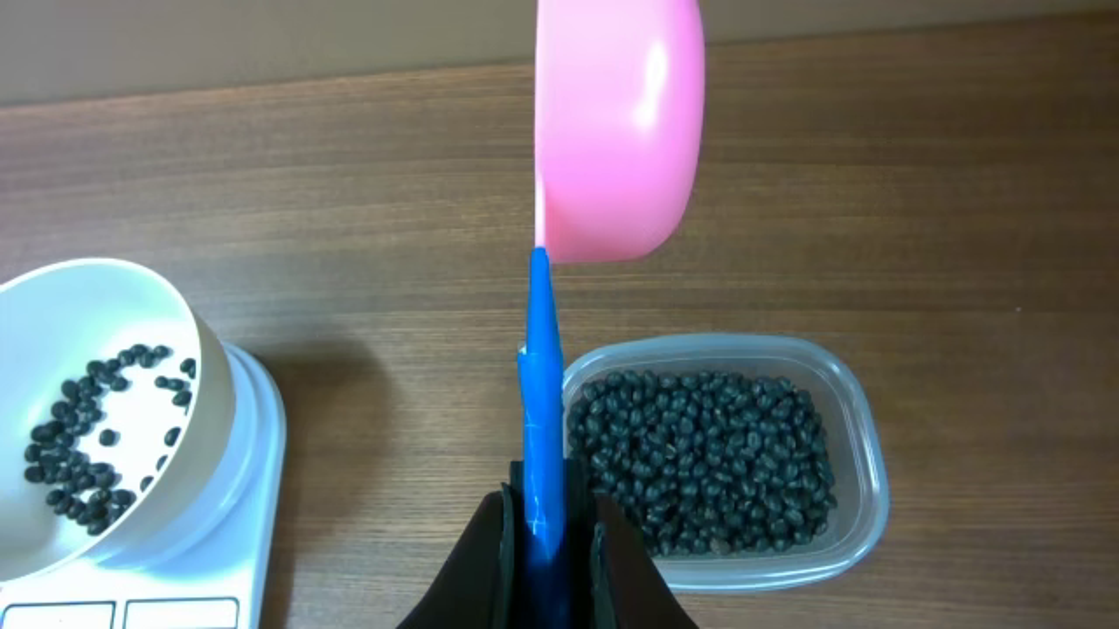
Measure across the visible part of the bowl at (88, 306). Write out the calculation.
Real size ≈ 15.4 cm
Opposite edges: (117, 261), (117, 552)
Apparent size = 552 − 261 = 291 px
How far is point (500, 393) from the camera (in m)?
0.370
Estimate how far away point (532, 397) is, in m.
0.088
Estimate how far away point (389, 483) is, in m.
0.354
